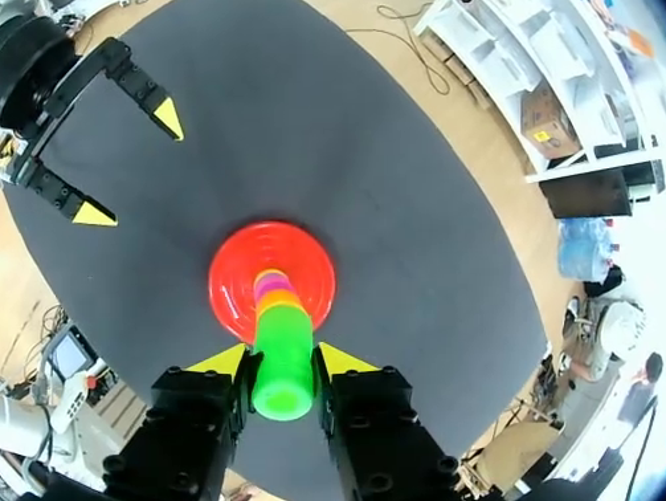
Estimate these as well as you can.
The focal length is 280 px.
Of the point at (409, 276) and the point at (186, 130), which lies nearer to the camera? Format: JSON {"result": "point at (186, 130)"}
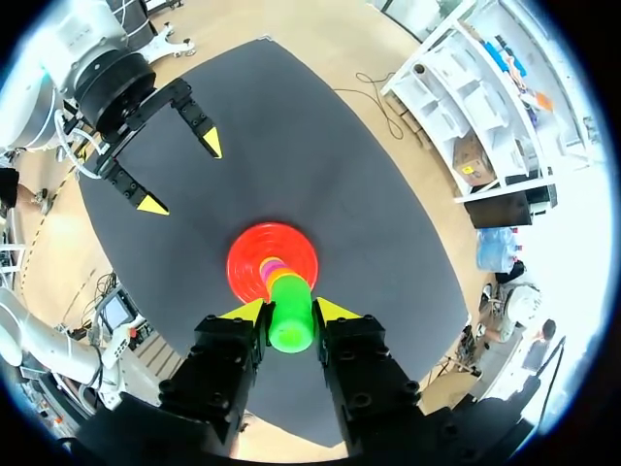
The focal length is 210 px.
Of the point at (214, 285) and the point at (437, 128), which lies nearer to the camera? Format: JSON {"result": "point at (214, 285)"}
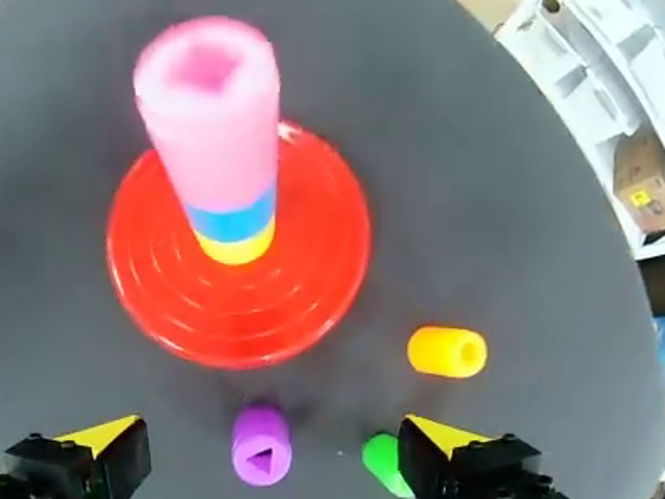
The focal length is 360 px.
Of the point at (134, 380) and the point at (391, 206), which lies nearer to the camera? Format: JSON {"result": "point at (134, 380)"}
